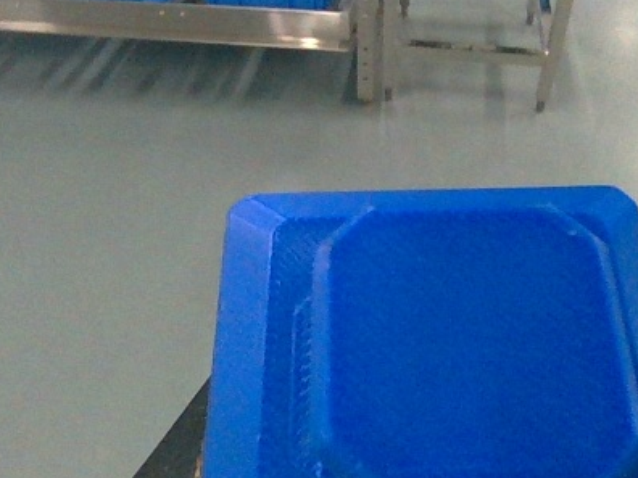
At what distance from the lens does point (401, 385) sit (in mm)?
62

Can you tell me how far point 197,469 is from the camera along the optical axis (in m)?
0.067

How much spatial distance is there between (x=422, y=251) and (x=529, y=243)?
0.038ft

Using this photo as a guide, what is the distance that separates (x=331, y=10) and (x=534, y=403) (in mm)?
1725

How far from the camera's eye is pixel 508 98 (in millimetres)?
1991

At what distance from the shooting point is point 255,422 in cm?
6.5

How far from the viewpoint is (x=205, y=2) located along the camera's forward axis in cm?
173.2

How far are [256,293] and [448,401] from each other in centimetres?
2.2

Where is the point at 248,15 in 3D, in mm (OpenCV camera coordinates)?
(-181, -586, 1700)

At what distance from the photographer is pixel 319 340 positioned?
0.211 ft

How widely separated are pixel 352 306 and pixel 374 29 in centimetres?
185.6

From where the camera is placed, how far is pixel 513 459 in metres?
0.060

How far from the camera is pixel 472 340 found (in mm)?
64

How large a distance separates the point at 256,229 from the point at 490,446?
0.106 feet

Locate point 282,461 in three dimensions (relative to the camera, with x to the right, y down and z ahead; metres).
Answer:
(-0.003, 0.021, 0.063)

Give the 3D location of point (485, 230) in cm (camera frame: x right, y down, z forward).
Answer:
(1.8, -0.1, 6.8)

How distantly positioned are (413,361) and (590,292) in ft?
0.065

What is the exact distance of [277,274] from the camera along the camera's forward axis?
6.8cm
